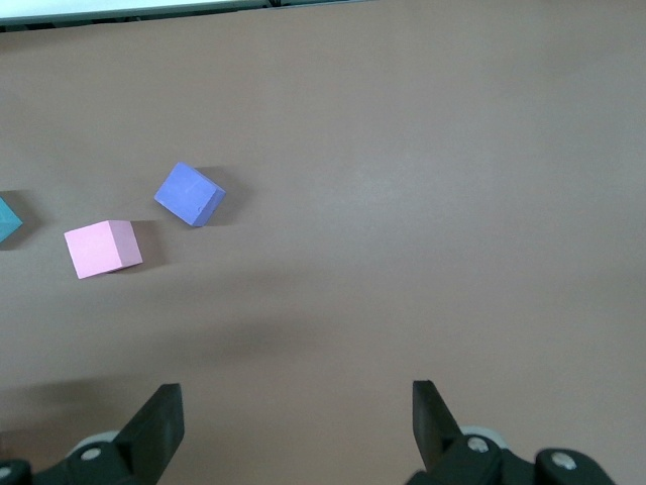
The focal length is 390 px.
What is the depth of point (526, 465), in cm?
10.3
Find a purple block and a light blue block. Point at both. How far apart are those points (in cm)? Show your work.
Purple block: at (189, 194), depth ~ 49.1 cm
Light blue block: at (5, 220), depth ~ 51.8 cm
Gap across the image ~ 25.9 cm
Depth gap = 51.8 - 49.1 = 2.7 cm
Straight-line distance = sqrt(gap across the image**2 + depth gap**2) = sqrt(25.9**2 + 2.7**2) = 26.0 cm
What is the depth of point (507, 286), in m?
0.564
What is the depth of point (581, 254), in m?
0.564
